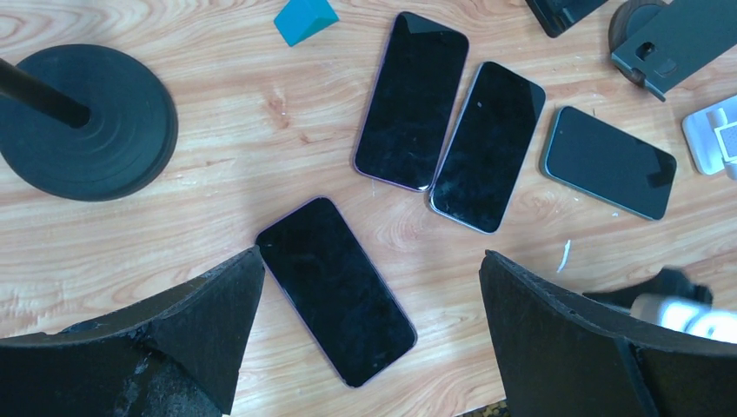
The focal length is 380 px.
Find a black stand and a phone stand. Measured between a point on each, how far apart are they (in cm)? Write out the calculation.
Black stand: pixel (88, 112), depth ~ 25.3 cm
Phone stand: pixel (710, 125), depth ~ 36.7 cm
Difference across the image ~ 52.8 cm
Depth difference = 36.7 - 25.3 = 11.4 cm
Total distance = sqrt(difference across the image**2 + depth difference**2) = sqrt(52.8**2 + 11.4**2) = 54.0 cm
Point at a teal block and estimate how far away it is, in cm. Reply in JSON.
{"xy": [305, 16], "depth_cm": 29.3}
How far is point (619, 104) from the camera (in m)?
0.375
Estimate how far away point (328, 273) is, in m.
0.299
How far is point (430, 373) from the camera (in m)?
0.320
